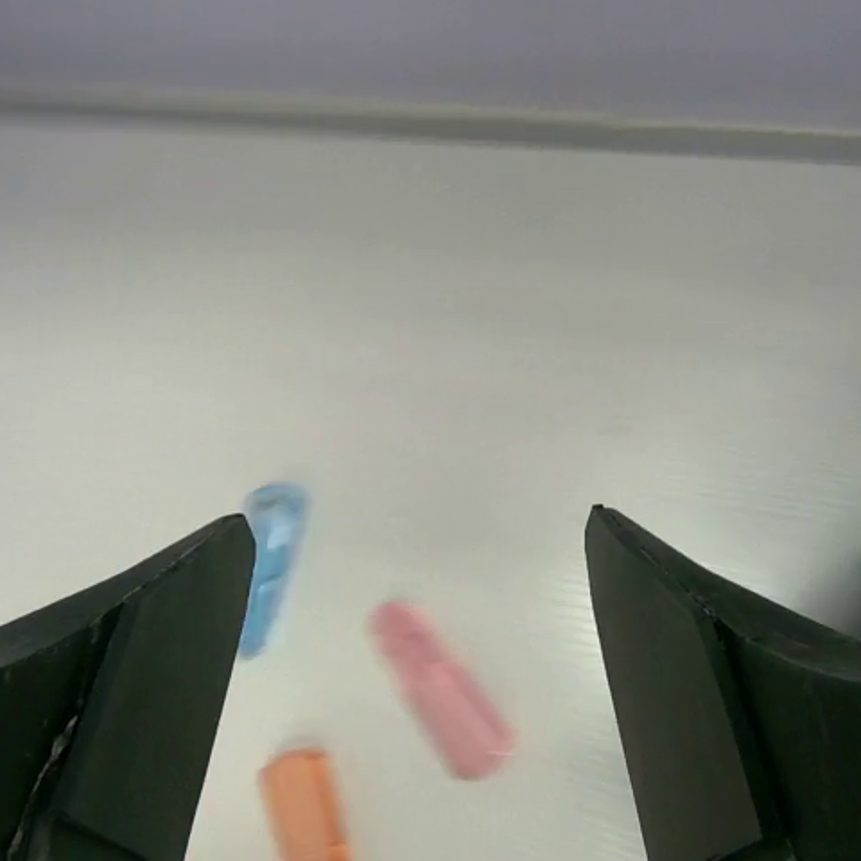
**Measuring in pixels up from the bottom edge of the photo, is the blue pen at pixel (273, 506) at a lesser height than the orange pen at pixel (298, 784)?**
No.

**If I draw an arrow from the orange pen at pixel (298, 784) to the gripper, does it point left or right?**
Right.

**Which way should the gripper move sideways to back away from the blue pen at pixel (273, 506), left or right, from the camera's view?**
Right.

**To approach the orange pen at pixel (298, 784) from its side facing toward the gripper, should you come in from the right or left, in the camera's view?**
Right.

